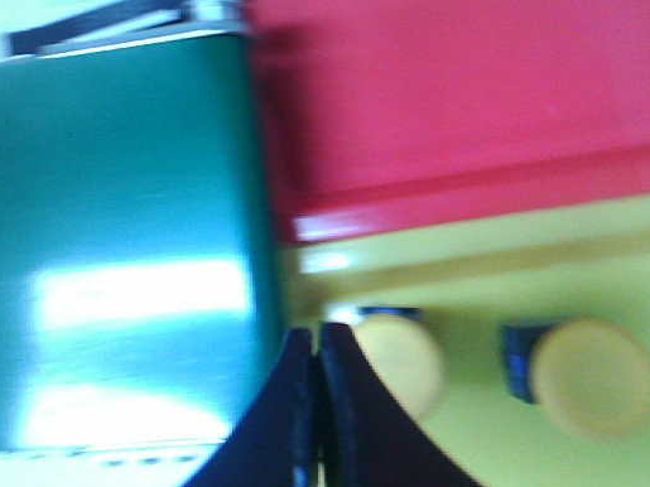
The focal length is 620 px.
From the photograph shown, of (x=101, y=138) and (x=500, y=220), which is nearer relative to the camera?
(x=101, y=138)

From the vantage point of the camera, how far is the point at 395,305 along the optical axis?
0.942ft

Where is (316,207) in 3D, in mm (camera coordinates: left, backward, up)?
(4, -274, 16)

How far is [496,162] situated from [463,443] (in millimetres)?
126

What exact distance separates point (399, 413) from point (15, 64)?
0.222 metres

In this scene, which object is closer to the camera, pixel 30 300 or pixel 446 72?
pixel 30 300

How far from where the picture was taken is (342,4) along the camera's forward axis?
11.75 inches

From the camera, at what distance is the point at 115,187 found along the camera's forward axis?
233 millimetres

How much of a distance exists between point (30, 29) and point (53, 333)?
126 mm

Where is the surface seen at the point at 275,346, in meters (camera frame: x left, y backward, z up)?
(0.019, -0.236, -0.039)

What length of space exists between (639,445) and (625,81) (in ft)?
0.523

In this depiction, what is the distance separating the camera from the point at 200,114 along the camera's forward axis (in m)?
0.231

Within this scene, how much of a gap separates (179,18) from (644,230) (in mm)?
208

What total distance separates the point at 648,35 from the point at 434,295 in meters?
0.153

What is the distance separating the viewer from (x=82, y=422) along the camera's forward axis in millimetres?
232

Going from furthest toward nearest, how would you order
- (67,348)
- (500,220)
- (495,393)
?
(495,393) → (500,220) → (67,348)

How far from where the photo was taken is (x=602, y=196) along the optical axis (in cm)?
25.4

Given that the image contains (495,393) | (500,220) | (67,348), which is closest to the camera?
(67,348)

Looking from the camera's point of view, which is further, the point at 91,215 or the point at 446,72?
the point at 446,72

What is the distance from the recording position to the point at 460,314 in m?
0.285

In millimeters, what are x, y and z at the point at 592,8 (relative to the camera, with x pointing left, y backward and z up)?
(-123, -285, 109)

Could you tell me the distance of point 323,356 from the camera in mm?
100

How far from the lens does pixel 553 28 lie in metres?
0.287
